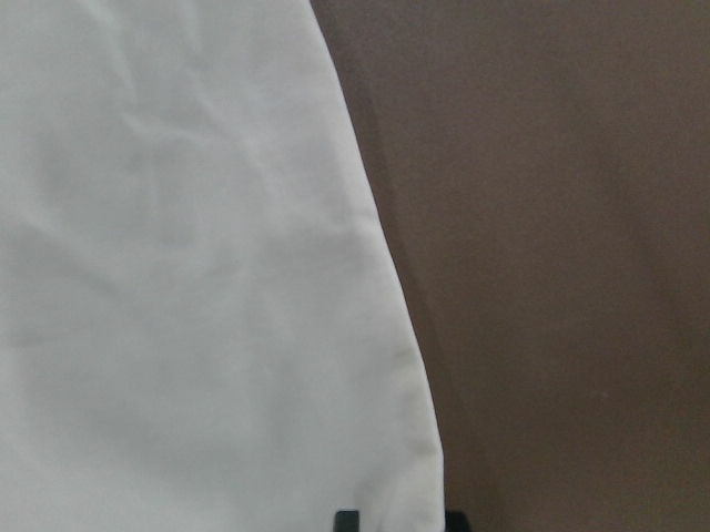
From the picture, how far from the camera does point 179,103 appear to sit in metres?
0.158

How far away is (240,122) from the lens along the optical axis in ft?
0.516

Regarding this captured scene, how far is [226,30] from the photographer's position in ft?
0.521

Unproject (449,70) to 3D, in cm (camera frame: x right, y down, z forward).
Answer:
(2.9, -6.0, 15.9)

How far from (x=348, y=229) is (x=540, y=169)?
6.2 centimetres

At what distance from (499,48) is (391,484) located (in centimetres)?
13.7

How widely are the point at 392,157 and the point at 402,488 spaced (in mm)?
99

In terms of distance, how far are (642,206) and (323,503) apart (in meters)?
0.132

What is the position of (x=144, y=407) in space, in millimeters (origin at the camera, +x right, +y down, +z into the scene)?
(-63, 43, 153)

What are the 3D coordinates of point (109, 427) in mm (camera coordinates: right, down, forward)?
(-74, 49, 153)

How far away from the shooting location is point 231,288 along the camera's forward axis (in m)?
0.155

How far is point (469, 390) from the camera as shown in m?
0.154

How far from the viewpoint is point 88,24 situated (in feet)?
0.521

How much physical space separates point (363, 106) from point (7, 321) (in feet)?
0.412

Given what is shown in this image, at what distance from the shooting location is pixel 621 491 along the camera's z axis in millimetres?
152

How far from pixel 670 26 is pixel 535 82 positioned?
0.047 m

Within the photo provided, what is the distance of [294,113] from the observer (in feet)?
0.516

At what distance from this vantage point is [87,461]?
0.153m
